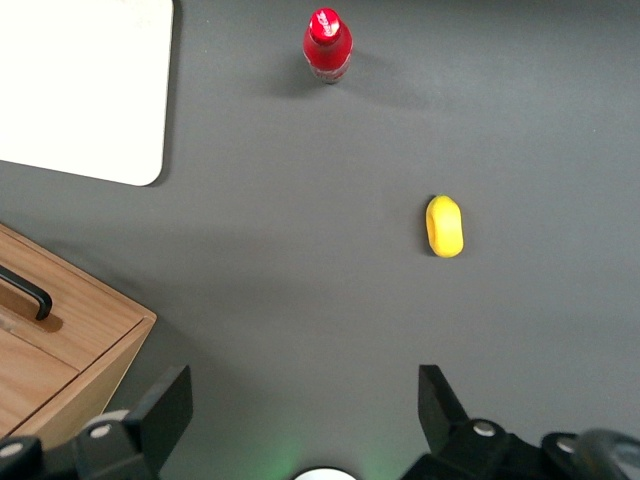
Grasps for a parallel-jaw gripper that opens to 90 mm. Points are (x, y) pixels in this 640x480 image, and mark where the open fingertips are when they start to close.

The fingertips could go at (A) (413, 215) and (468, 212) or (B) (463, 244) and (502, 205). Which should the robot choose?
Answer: A

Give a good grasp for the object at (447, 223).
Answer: [[419, 227], [463, 221]]

